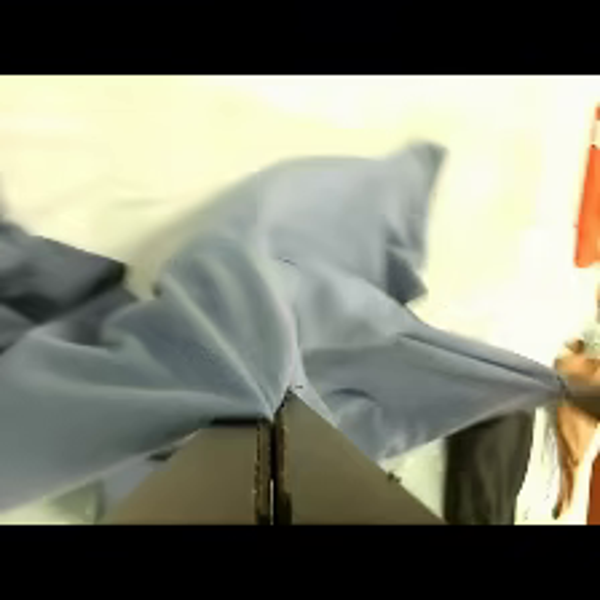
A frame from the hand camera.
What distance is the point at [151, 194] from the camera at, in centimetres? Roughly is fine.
32 centimetres
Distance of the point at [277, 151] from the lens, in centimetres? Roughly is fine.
39 centimetres
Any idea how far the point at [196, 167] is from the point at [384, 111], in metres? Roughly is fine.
0.20 metres
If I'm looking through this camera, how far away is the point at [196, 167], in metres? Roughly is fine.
0.34 metres
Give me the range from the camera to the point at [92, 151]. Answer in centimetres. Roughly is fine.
29 centimetres
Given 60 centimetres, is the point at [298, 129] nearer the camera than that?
yes
